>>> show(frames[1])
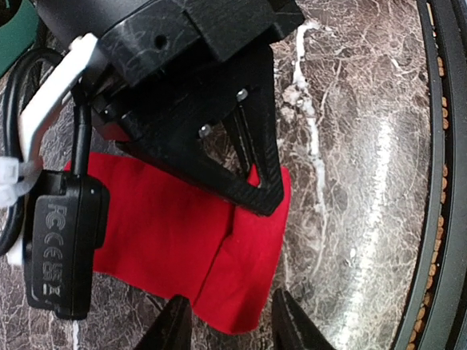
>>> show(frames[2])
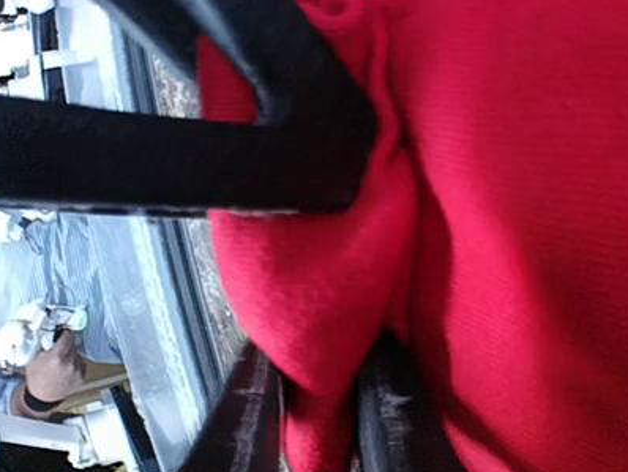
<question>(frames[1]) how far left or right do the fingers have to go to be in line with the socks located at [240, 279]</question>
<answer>Right by 5 mm.</answer>
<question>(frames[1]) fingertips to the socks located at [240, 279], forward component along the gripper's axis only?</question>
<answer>Around 33 mm.</answer>
